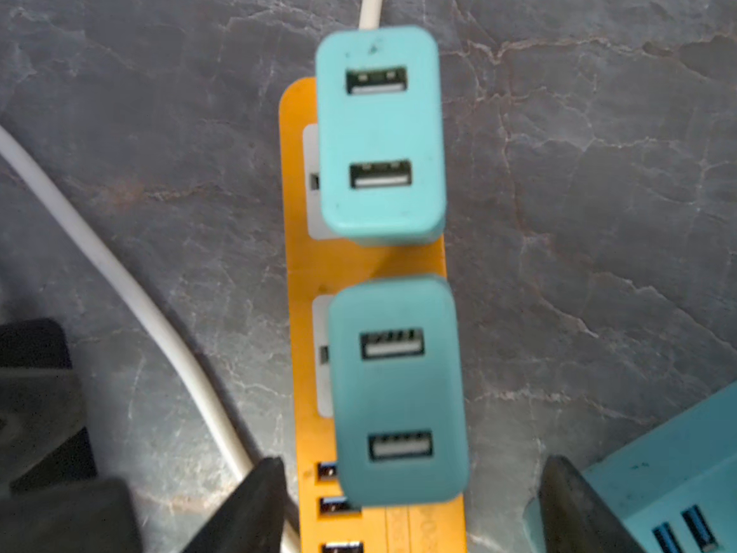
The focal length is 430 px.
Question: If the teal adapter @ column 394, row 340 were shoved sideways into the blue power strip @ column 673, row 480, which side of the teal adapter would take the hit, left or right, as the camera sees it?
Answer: right

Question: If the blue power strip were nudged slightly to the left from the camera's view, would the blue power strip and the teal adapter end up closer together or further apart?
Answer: closer together

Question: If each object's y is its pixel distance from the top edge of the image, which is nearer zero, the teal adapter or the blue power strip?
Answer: the teal adapter

